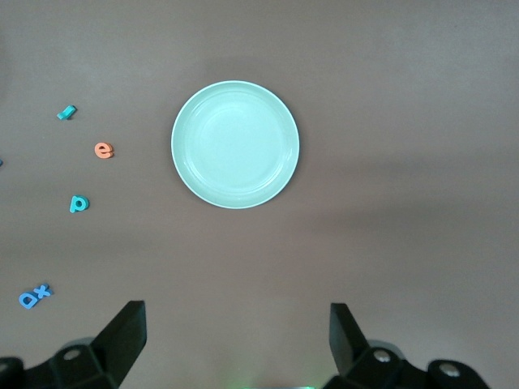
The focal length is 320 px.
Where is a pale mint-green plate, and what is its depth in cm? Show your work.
Location: (235, 138)
Edges: (171, 145), (298, 145)
Span in the image = 298 − 171 = 127 px
Physical span ≈ 19.8 cm
Depth = focal length × physical span ÷ span in the image = 320 × 19.8 ÷ 127 = 49.9 cm
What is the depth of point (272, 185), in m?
0.515
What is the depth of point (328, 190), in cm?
53.4
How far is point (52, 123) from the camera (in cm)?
49.9
